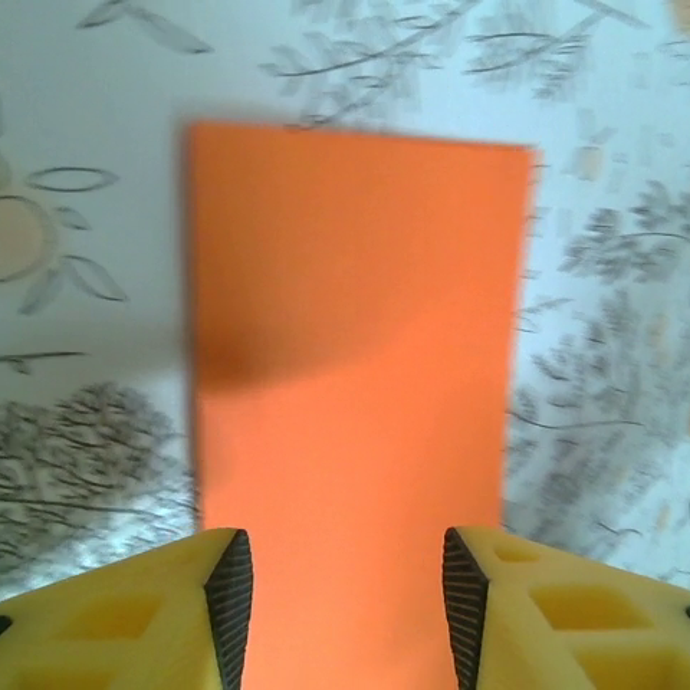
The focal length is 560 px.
- How far away along the pointing direction is the paper @ column 354, row 361 from the gripper fingertips? (Unit: cm)
= 4.1
- Distance and direction, both horizontal and vertical, from the gripper's aim to the paper @ column 354, row 361? (Unit: cm)
= right 0.2, then up 1.5
